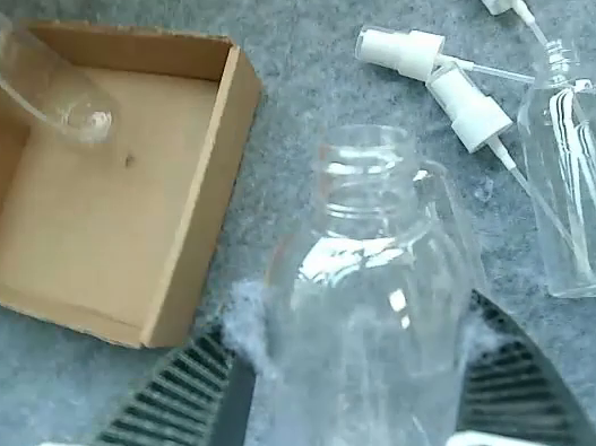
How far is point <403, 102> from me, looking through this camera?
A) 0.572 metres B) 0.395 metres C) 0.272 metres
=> C
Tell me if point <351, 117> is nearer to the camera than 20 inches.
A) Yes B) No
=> A
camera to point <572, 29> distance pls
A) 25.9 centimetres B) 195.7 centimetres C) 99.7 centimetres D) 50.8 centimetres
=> A
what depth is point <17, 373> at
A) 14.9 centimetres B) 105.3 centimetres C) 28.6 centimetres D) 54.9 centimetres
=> C
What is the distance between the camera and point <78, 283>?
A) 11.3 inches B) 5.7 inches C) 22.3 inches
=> A
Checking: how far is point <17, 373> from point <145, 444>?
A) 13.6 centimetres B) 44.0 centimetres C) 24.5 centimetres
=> C
